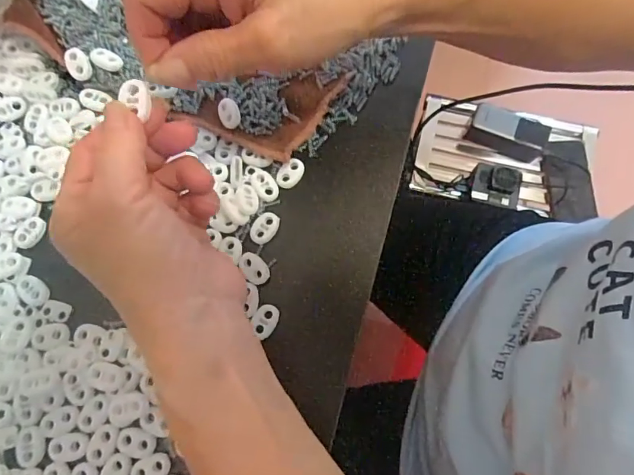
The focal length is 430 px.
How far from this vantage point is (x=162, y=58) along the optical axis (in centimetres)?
20.9

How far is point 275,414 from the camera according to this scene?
186 millimetres

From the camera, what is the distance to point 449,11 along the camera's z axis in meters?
0.225

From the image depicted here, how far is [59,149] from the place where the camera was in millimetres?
295

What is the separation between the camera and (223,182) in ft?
0.958

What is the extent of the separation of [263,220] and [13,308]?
0.549 feet

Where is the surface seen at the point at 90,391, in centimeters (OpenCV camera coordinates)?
(-13.6, 9.3, 25.8)

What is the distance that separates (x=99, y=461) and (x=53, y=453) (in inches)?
1.09

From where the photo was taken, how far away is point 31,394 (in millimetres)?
254

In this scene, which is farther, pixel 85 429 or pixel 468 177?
pixel 468 177

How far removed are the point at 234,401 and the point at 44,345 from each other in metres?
0.163

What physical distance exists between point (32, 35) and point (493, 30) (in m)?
0.308

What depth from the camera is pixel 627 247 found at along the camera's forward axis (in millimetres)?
221

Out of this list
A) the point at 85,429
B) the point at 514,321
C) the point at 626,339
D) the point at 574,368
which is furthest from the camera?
the point at 514,321

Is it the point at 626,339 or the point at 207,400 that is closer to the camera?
the point at 207,400

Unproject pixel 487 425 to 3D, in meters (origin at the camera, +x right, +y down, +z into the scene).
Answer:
(0.117, 0.129, 0.293)

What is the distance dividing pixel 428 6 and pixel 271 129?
0.129 meters

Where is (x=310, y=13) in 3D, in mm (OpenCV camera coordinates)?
(-3, -103, 197)

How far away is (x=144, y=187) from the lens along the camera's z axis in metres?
0.185

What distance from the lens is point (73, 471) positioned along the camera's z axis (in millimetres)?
245

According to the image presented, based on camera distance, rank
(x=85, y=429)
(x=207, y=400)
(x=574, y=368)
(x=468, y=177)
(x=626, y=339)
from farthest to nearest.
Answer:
(x=468, y=177) → (x=85, y=429) → (x=574, y=368) → (x=626, y=339) → (x=207, y=400)

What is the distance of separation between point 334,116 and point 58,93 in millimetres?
203

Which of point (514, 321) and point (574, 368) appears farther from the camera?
point (514, 321)
